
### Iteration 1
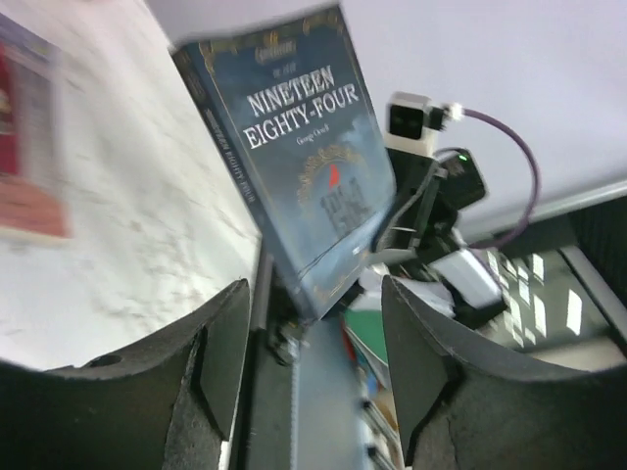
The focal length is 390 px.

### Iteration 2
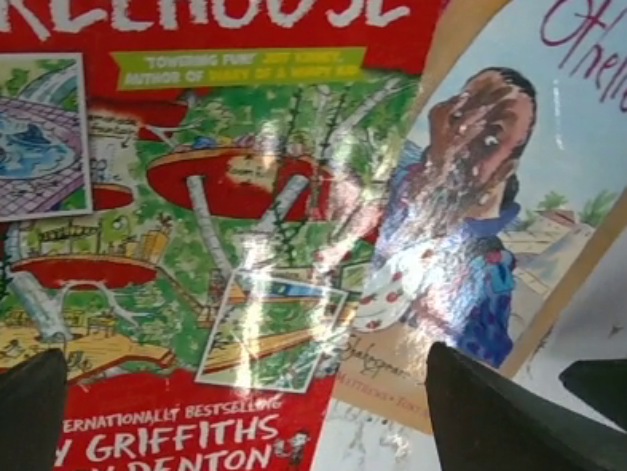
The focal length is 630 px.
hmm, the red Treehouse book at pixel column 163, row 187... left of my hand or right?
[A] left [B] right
A
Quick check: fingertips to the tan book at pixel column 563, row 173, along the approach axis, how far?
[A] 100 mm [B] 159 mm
A
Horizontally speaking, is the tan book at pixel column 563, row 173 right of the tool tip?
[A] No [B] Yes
B
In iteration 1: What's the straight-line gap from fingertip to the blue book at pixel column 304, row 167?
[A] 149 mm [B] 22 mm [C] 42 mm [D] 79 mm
A
